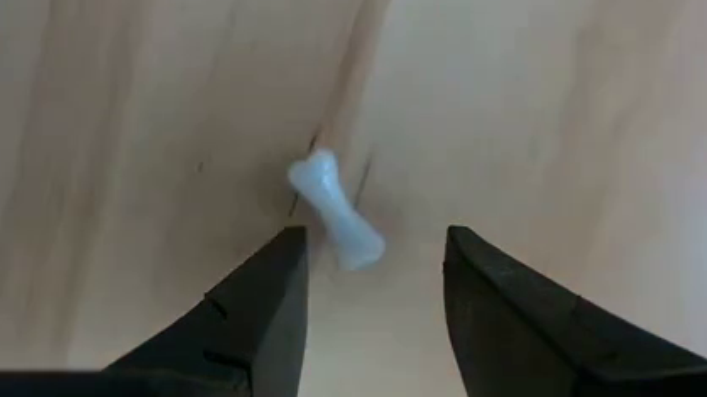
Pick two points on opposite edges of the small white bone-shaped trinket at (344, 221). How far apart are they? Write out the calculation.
Physical span ~ 2.7 cm
Edge pixels: (305, 157), (371, 265)
Span in pixels = sqrt((371 - 305)**2 + (265 - 157)**2) = 127 px
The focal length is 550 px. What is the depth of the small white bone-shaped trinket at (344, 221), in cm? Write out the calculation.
Depth = focal length * physical span / span in pixels = 550 * 2.7 / 127 = 11.7 cm
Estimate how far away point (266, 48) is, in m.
0.109
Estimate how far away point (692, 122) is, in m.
0.123
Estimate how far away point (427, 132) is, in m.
0.115
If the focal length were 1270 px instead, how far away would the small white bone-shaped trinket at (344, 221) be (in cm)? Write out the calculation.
Depth = focal length * physical span / span in pixels = 1270 * 2.7 / 127 = 27.0 cm
